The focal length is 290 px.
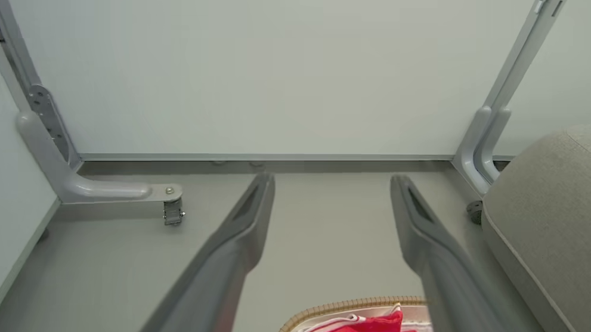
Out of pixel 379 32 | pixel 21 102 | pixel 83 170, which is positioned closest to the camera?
pixel 21 102

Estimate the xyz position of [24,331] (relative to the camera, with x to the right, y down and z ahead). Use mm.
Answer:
(-421, 258, 461)

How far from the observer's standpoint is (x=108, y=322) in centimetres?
48.1

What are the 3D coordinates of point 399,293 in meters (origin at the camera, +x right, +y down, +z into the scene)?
(0.203, 0.248, 0.543)

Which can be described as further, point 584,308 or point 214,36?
point 214,36

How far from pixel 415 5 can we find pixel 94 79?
620 millimetres

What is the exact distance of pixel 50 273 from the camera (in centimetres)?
53.6

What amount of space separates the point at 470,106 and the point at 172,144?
71.9cm

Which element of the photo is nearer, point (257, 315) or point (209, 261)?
point (209, 261)

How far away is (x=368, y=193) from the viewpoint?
0.751 metres

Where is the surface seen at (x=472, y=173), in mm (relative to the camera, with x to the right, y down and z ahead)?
(477, 20, 739)

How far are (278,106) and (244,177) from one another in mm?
222

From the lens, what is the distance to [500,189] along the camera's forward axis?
53.5 cm

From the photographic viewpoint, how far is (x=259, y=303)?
1.698ft

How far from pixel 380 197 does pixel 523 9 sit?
20.60 inches

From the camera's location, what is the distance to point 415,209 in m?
0.085

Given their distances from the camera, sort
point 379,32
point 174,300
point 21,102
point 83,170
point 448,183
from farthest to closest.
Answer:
point 448,183, point 83,170, point 379,32, point 21,102, point 174,300

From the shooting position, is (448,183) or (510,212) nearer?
(510,212)

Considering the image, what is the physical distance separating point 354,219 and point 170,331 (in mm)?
652

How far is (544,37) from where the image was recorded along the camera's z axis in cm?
59.5

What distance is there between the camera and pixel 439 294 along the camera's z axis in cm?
6.4

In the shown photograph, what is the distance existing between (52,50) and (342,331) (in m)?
0.647

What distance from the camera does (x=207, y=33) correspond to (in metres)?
0.528
